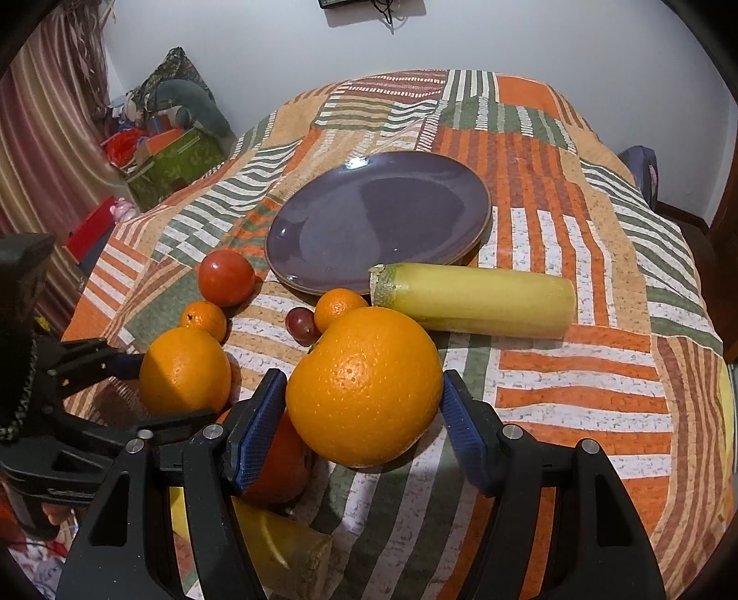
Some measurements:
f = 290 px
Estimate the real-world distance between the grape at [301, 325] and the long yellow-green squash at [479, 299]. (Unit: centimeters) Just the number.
10.1
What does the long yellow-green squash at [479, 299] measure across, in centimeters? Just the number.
3.3
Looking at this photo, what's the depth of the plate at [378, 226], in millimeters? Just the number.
231
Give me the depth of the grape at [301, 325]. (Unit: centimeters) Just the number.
16.8
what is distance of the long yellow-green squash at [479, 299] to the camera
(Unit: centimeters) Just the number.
12.7
